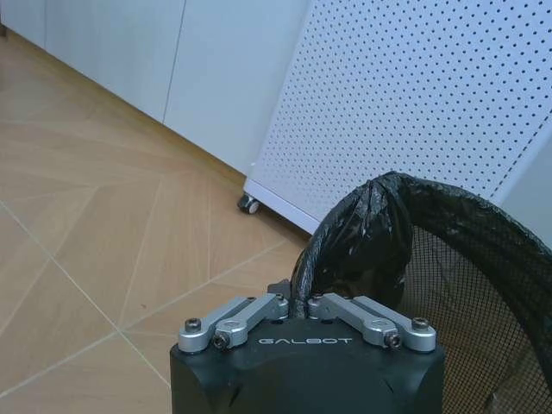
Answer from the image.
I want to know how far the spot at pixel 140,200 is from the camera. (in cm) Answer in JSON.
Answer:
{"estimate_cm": 87.4}
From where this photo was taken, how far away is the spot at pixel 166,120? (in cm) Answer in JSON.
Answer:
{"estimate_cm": 115.6}
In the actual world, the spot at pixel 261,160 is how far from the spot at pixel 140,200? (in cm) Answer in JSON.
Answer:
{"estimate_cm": 33.2}
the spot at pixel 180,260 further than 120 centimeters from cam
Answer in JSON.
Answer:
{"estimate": false}
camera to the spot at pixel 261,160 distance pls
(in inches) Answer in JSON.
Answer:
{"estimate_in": 36.3}
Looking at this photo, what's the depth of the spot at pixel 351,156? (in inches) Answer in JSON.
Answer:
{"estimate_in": 30.8}
